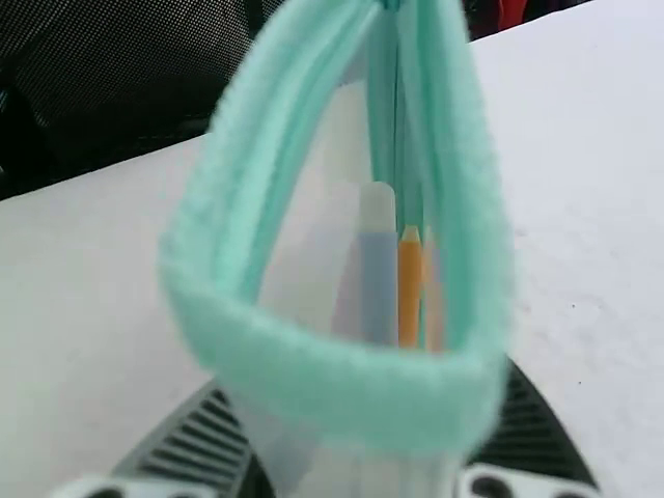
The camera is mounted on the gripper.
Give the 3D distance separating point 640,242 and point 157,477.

roughly 12.0in

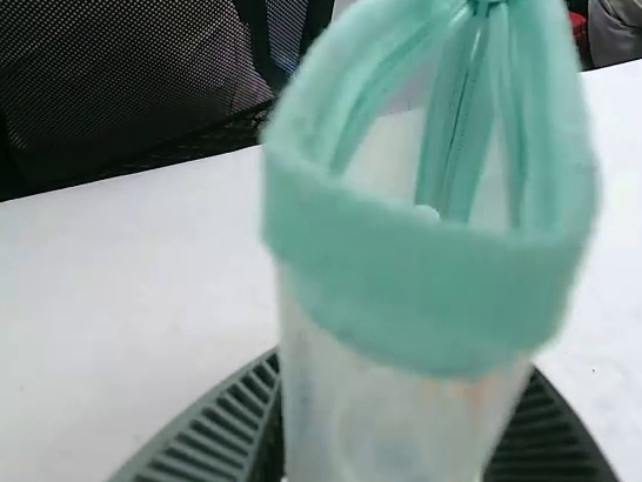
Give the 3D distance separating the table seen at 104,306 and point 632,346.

roughly 11.8in

